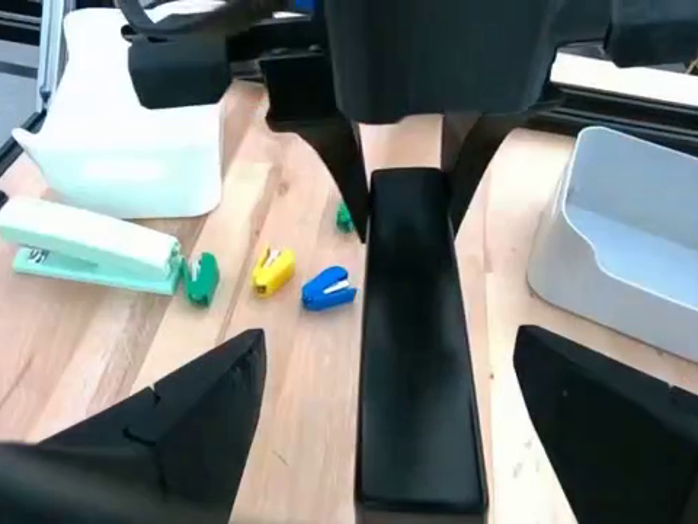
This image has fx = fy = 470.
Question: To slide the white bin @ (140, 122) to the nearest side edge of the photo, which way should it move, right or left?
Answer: left

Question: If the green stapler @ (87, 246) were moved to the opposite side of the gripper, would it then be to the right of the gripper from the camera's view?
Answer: yes

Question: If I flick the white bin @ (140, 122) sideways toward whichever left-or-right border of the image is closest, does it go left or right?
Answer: left

